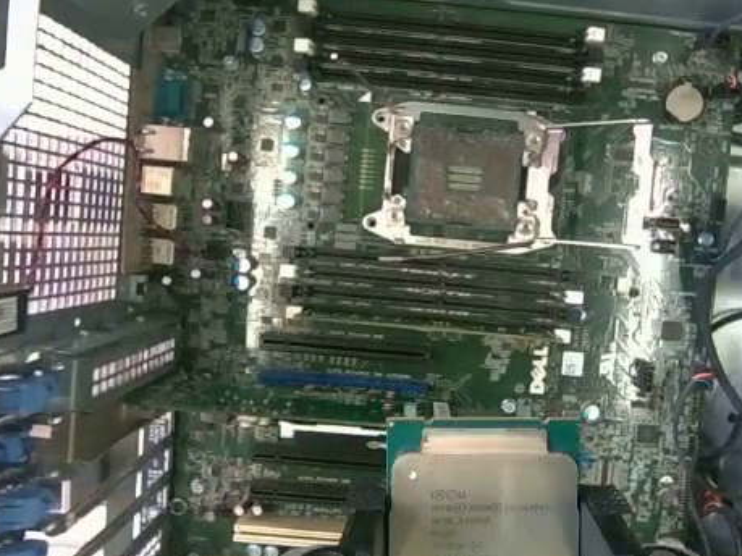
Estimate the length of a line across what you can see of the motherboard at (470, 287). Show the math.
True size ≈ 29.3 cm
Edge pixels: (147, 270), (688, 300)
Size in the image = √((688 - 147)² + (300 - 270)²) = 542 px
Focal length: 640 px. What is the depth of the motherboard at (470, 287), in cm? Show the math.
Distance from the camera = focal length · true size / size in the image = 640 · 29.3 / 542 = 34.6 cm
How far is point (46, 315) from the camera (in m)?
0.249
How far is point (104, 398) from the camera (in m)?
0.259
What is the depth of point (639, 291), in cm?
35.2
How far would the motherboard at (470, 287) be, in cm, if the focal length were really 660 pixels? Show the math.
Distance from the camera = focal length · true size / size in the image = 660 · 29.3 / 542 = 35.7 cm
